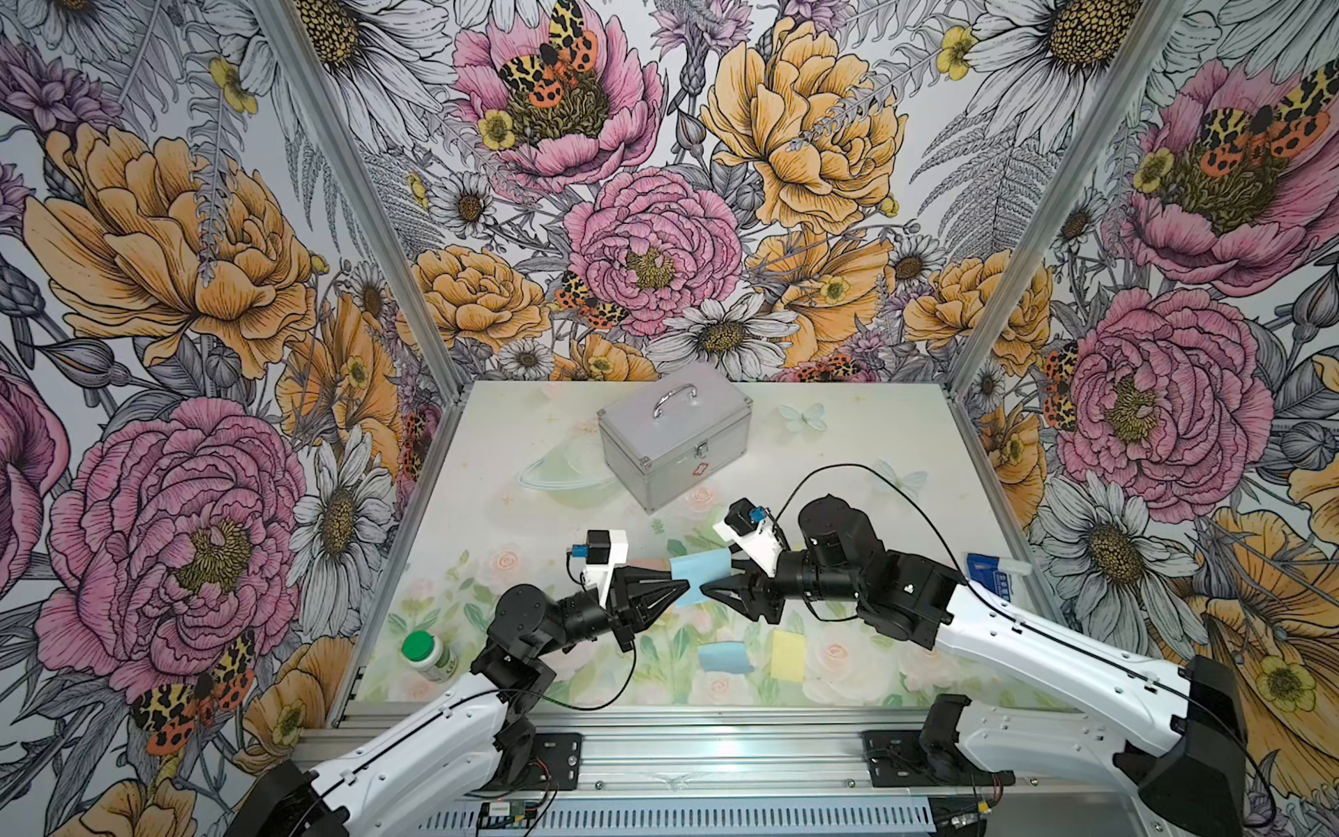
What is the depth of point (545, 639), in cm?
60.4
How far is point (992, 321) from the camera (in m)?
1.122
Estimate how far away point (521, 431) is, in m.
1.160
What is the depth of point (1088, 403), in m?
0.880
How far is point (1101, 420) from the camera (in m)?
0.853
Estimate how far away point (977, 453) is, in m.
1.178
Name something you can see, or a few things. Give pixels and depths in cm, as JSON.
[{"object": "yellow memo pad", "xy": [789, 660], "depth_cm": 85.1}, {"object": "clear glass bowl", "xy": [579, 474], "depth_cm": 108.0}]
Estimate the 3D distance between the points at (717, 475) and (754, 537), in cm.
48.2
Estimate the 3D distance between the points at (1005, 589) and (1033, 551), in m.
0.199
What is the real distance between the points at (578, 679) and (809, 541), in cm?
48.7
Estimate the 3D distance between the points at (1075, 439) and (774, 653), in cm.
63.3
